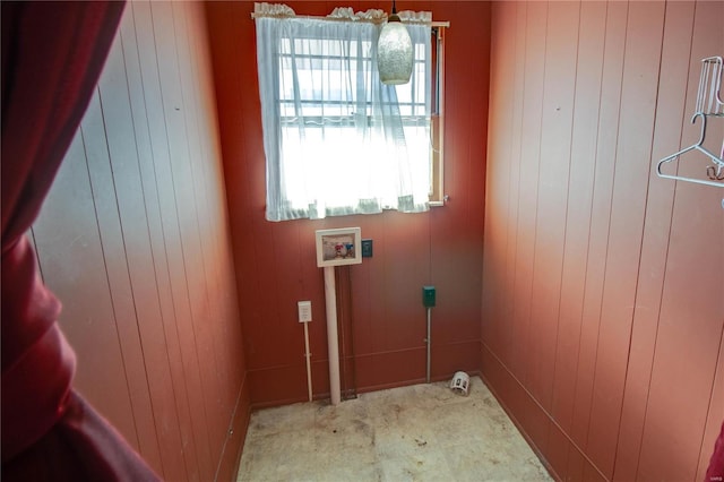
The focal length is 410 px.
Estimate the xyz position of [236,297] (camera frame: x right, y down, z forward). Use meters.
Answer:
(-0.73, 0.33, 2.37)

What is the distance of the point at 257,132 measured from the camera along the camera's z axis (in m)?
2.20

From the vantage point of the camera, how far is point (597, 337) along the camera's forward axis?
1.65 meters

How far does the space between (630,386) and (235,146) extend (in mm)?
2089

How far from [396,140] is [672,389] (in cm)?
161

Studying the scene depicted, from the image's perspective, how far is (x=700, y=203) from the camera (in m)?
1.19

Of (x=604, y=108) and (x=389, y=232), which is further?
(x=389, y=232)

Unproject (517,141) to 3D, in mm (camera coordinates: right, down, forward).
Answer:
(814, -518, 2135)

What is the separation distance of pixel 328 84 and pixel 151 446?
69.4 inches

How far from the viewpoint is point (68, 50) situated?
19.7 inches

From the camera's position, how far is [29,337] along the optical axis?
510 millimetres

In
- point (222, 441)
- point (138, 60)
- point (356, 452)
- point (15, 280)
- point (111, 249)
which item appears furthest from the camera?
point (356, 452)

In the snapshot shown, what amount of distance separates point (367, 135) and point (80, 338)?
1702 millimetres

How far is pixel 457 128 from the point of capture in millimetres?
2402

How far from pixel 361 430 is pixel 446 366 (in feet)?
2.47

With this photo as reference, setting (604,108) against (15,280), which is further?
(604,108)

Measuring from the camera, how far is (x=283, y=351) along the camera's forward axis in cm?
253

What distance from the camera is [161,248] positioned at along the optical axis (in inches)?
50.6

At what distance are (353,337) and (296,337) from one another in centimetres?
35

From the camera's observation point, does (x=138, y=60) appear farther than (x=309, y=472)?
No

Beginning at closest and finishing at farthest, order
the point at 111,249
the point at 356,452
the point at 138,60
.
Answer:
the point at 111,249
the point at 138,60
the point at 356,452

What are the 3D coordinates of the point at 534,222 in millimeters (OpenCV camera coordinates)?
(860, -93, 2035)

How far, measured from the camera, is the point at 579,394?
178cm
